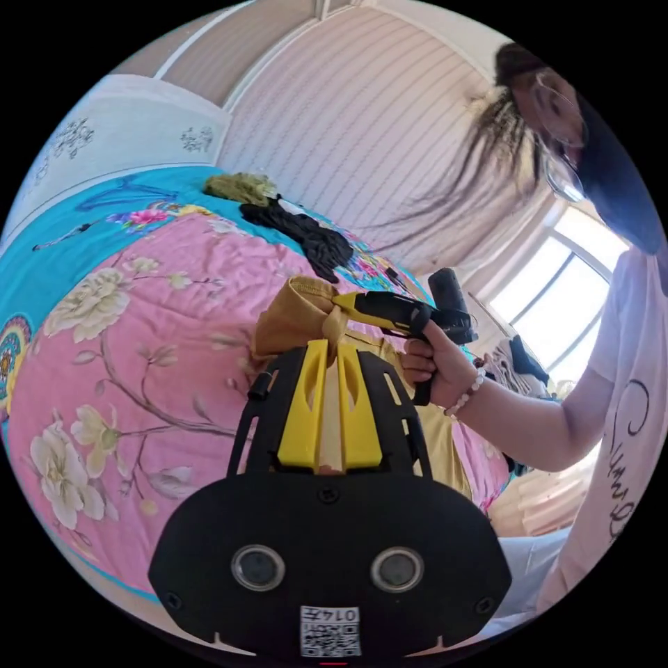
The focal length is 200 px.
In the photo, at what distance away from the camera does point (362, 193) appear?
4.719 ft

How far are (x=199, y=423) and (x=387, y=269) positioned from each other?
1.38m

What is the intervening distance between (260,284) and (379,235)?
173.8 centimetres

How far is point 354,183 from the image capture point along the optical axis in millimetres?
1369

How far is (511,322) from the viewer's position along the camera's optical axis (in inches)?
62.46

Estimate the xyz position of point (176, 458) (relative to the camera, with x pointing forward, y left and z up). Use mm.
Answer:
(144, 170, -125)

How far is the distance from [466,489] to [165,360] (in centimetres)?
65.8

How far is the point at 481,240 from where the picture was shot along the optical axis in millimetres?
1710

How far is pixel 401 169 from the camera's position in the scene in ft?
4.14

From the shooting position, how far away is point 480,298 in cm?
188.7

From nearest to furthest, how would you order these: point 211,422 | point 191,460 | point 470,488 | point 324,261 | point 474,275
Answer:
1. point 191,460
2. point 211,422
3. point 470,488
4. point 324,261
5. point 474,275

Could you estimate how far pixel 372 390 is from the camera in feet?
0.29

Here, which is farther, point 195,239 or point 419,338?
point 195,239

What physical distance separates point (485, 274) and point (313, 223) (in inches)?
77.03

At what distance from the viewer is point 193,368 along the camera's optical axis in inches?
8.58

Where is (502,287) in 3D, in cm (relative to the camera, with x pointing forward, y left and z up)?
(169.5, -190.1, 60.5)

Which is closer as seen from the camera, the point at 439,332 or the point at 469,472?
the point at 439,332

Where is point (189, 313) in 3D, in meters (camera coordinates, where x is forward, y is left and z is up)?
(0.273, 0.244, 0.046)

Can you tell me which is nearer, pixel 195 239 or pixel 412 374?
pixel 412 374

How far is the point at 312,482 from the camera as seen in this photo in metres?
0.05

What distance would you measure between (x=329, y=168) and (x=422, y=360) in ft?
5.92

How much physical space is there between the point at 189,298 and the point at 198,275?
0.07 m

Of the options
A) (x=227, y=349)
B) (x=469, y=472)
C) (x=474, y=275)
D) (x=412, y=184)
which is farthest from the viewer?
(x=474, y=275)
